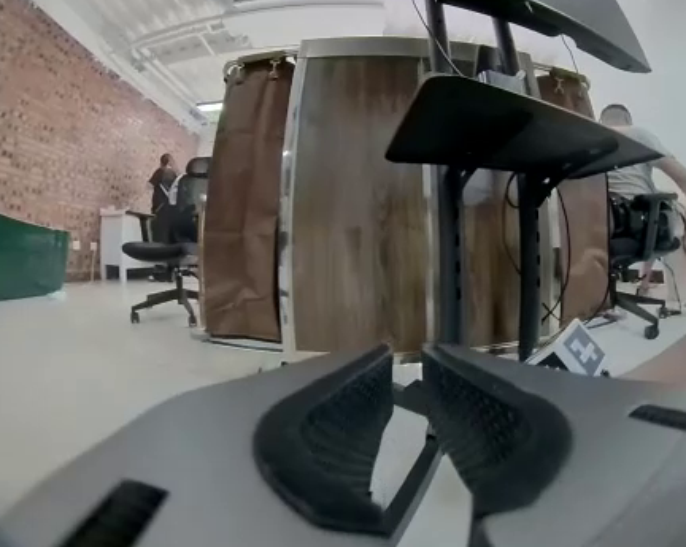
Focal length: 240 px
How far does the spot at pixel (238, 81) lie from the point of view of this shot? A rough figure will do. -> 64 centimetres
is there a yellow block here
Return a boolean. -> false
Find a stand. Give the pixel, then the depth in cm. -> (510, 130), 21 centimetres
